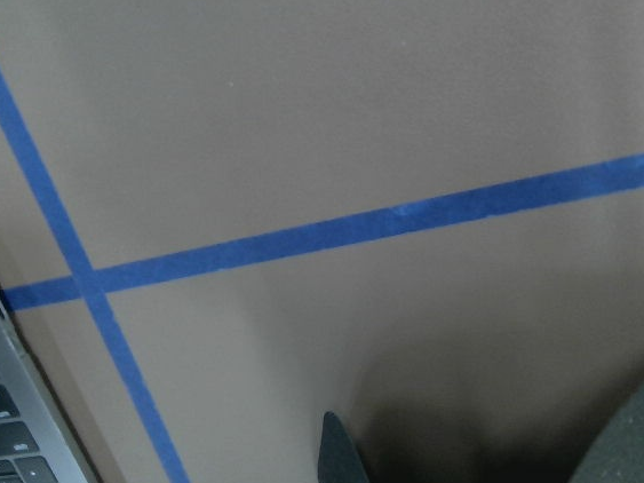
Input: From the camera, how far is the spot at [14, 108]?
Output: ~180 millimetres
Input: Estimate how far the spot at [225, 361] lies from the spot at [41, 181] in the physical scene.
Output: ~92 millimetres
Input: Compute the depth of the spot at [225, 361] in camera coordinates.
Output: ~201 millimetres
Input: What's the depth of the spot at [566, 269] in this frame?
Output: ~163 millimetres
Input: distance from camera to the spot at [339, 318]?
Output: ~184 millimetres
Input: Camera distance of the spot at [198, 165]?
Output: ~175 millimetres
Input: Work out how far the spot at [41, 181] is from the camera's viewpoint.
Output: ~188 millimetres
